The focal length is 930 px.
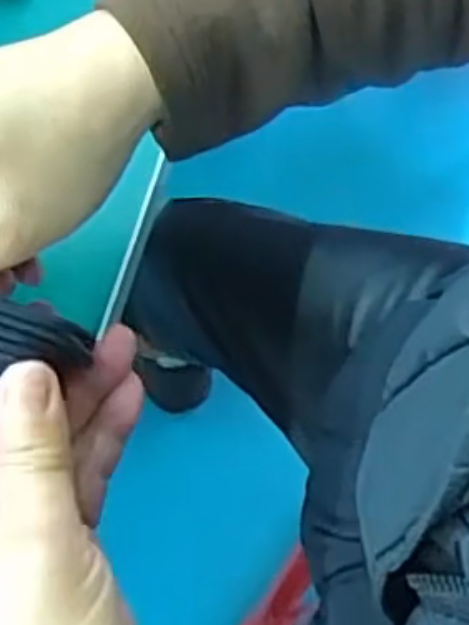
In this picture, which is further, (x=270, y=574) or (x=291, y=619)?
(x=270, y=574)

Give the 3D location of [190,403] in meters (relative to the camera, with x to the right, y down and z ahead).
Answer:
(-0.049, 0.097, 1.035)

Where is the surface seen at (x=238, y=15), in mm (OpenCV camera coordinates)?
(1, -87, 264)

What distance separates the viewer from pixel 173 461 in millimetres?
1038

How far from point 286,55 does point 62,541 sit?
15.1 cm

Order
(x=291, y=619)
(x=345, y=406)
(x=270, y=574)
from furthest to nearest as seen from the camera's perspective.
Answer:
(x=270, y=574) → (x=291, y=619) → (x=345, y=406)

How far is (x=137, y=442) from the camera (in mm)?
1035

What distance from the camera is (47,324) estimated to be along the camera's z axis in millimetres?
269

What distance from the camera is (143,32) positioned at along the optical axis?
10.13 inches

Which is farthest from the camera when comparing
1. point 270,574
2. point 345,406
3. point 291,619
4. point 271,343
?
point 270,574

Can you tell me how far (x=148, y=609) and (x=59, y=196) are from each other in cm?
82.2

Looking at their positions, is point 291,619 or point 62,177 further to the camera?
point 291,619

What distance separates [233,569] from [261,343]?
0.49 m

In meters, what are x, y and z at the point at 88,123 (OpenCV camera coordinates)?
(-0.040, -0.052, 0.252)

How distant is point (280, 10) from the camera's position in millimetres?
265

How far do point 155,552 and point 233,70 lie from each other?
2.692 ft

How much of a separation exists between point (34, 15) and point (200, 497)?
71.8cm

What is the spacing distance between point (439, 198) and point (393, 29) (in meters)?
0.73

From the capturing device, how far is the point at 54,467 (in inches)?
10.04

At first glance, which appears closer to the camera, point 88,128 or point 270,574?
point 88,128

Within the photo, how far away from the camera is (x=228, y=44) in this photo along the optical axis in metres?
0.27

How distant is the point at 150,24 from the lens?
25.8 cm

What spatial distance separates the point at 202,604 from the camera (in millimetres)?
1014
